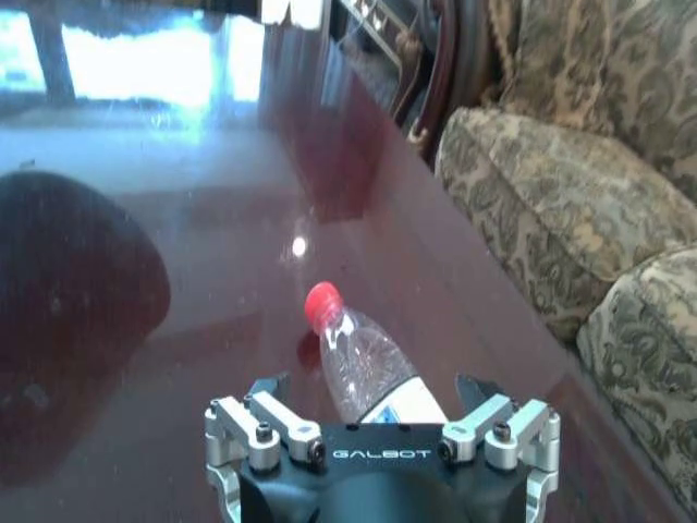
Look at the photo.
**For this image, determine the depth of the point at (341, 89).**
About 67.6cm

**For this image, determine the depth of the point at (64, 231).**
About 32.8cm

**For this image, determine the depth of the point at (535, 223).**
About 80.4cm

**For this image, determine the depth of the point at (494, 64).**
About 100.1cm

